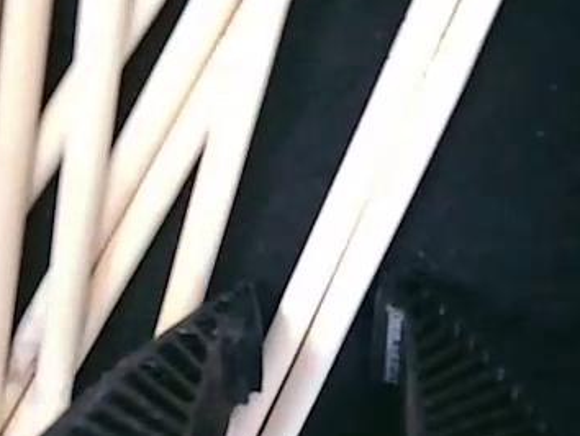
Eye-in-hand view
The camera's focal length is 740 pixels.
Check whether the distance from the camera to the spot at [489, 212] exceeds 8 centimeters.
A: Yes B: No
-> A
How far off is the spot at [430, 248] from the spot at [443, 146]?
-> 1.7 centimeters
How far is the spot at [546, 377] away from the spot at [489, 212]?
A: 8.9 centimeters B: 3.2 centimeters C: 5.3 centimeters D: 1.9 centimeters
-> B
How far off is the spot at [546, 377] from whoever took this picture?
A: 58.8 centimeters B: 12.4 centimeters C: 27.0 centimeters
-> B
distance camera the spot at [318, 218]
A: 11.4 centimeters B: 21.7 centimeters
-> A
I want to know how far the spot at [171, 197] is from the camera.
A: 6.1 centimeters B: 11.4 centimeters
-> B
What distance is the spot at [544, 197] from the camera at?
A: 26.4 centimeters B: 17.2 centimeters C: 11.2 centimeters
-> C
